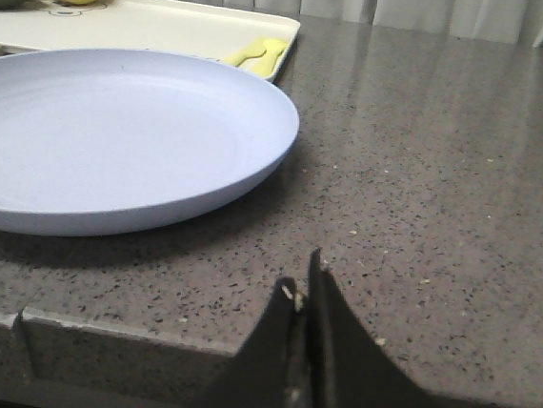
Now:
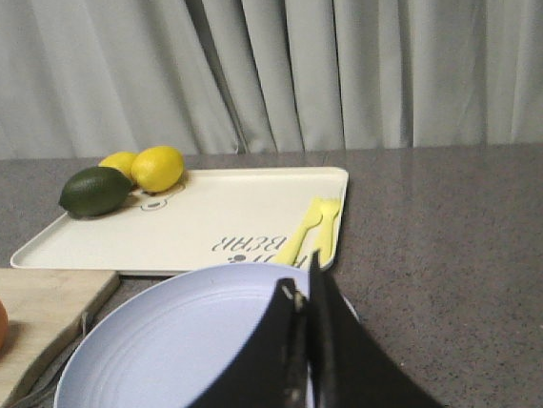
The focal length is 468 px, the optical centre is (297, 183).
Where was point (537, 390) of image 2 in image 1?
[478, 204]
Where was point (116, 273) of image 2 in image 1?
[2, 46]
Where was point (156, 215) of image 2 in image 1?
[66, 20]
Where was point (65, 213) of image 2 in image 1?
out of view
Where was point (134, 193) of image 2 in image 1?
[43, 1]
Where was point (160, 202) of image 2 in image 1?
[73, 12]
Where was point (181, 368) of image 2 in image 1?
[65, 136]
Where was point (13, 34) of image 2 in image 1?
out of view
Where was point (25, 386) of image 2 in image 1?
out of view
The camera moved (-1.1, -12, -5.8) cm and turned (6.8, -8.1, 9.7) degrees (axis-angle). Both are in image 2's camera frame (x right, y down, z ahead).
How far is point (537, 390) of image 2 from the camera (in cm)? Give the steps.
In image 1: (478, 204)
Lens distortion: small
With the camera's turn undone = (478, 204) rotated by (-6.8, 8.1, -9.7) degrees = (567, 224)
Shift in y = 224 − 390 = -166 px
Pixels from centre = 224 − 183 = 41 px
Depth = (focal length × move down − pixels from centre × move ahead) / shift = (468 × (-12) − 41 × (-5.8)) / (-166) = (-5616 − (-237.8)) / (-166) = -5378.2 / (-166) = 32.4 cm
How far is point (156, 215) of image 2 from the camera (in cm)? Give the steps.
In image 1: (66, 20)
Lens distortion: small
With the camera's turn undone = (66, 20) rotated by (-6.8, 8.1, -9.7) degrees = (131, 119)
Shift in y = 119 − 215 = -96 px
Pixels from centre = 119 − 183 = -64 px
Depth = (focal length × move down − pixels from centre × move ahead) / shift = (468 × (-12) − (-64) × (-5.8)) / (-96) = (-5616 − 371.2) / (-96) = -5987.2 / (-96) = 62.4 cm
